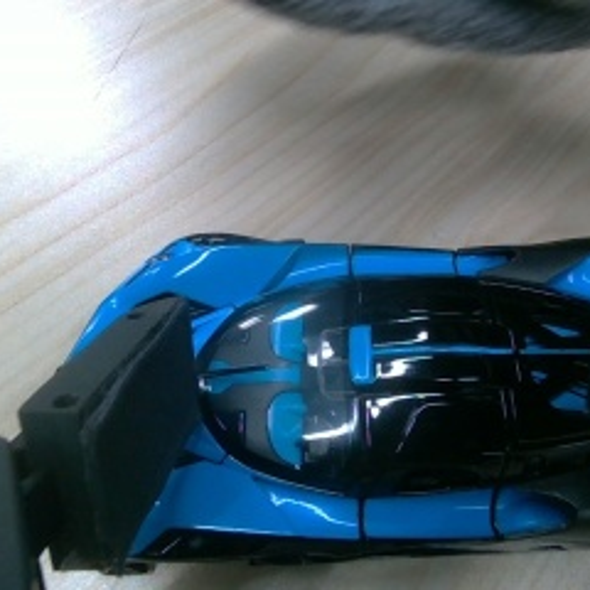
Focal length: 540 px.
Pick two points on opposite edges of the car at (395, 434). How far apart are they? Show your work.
True size ~ 6.3 cm
Edge pixels: (388, 246), (401, 553)
Apparent size = sqrt((401 - 388)**2 + (553 - 246)**2) = 307 px
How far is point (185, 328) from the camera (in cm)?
8.7
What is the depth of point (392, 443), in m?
0.094
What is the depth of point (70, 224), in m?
0.147
